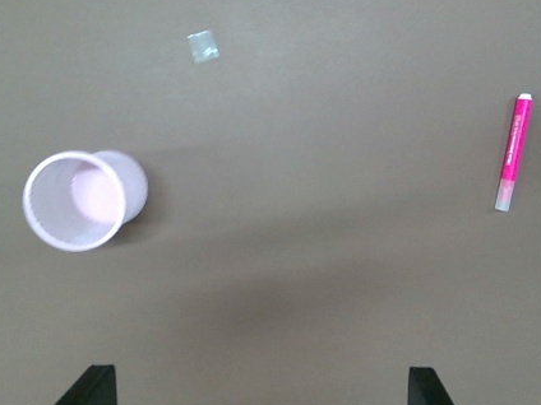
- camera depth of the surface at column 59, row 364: 58.1 cm.
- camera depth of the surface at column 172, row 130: 53.4 cm.
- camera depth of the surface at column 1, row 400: 58.8 cm.
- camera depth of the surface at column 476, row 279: 56.5 cm.
